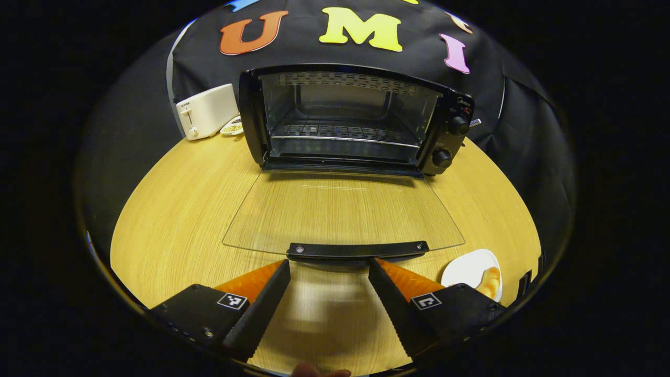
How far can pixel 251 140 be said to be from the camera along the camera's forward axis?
22.3 centimetres

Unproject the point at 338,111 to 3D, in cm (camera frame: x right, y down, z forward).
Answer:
(1.1, -24.0, 39.5)

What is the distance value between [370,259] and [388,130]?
0.954 feet

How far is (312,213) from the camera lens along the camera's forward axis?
0.223 m

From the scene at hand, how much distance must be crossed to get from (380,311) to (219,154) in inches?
17.29

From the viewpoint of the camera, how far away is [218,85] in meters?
0.456

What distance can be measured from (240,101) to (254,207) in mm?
173

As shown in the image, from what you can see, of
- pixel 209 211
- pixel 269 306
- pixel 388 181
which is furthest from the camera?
pixel 388 181

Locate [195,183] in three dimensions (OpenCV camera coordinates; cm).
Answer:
(-27.0, -2.0, 24.2)

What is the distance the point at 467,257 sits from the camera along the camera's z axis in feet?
0.535

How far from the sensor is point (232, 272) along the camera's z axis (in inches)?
5.75

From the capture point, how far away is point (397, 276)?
0.356ft

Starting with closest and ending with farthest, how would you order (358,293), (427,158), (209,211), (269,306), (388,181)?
(269,306) → (358,293) → (209,211) → (427,158) → (388,181)

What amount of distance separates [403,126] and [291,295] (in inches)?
14.63

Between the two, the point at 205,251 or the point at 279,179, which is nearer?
the point at 205,251

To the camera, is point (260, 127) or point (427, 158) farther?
point (427, 158)

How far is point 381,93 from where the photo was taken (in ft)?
1.184

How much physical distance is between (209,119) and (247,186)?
13.04 inches

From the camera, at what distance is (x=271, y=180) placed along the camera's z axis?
26.6 cm

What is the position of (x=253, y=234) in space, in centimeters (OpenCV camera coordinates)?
(-10.3, 6.2, 18.9)

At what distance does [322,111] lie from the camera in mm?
394

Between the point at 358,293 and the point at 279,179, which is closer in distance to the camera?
the point at 358,293

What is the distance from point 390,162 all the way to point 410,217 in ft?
0.353
